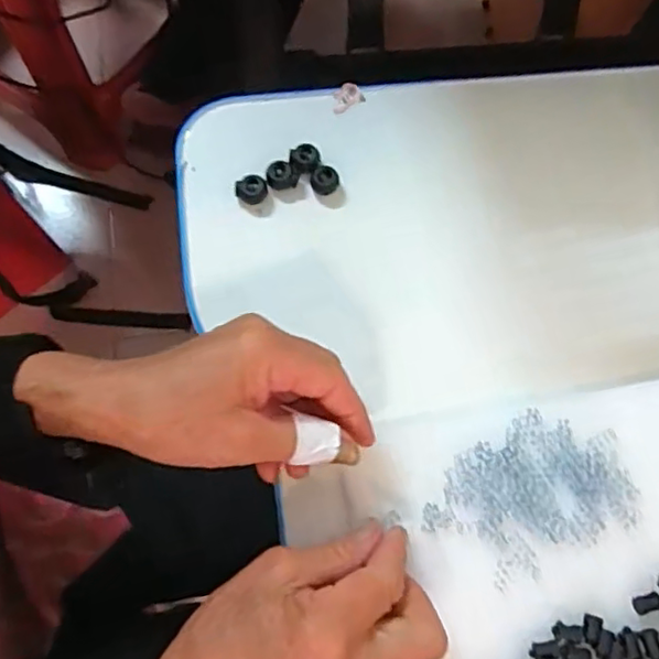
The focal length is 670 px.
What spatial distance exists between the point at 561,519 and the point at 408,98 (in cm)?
27.2

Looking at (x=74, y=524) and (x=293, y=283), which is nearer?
(x=293, y=283)

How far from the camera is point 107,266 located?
1117mm

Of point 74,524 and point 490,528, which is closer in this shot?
point 490,528

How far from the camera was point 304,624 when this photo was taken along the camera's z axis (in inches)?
11.28

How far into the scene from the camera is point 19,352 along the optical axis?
32.2 cm

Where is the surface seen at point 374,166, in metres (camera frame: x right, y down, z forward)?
(0.028, -0.102, 0.422)

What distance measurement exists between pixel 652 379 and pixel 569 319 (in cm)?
5.8

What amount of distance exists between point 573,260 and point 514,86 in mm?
121

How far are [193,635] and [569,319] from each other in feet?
0.89

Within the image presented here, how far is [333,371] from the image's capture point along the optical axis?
325 mm

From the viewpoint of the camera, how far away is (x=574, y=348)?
40.0 cm

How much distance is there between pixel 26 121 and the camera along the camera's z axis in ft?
3.56

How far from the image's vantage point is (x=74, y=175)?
45.06 inches

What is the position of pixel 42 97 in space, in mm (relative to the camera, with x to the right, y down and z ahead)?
(-449, -363, 1053)

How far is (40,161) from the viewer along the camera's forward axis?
3.696 feet

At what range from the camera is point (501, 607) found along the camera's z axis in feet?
1.15

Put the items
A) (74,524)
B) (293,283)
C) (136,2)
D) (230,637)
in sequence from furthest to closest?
(136,2) > (74,524) > (293,283) > (230,637)

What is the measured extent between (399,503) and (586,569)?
104mm

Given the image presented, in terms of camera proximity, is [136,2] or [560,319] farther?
[136,2]

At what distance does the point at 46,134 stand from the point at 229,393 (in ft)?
3.20

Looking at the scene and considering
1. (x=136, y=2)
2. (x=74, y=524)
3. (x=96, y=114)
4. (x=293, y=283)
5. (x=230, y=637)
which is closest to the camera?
(x=230, y=637)

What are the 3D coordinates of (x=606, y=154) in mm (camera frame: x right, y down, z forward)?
(179, -113, 434)
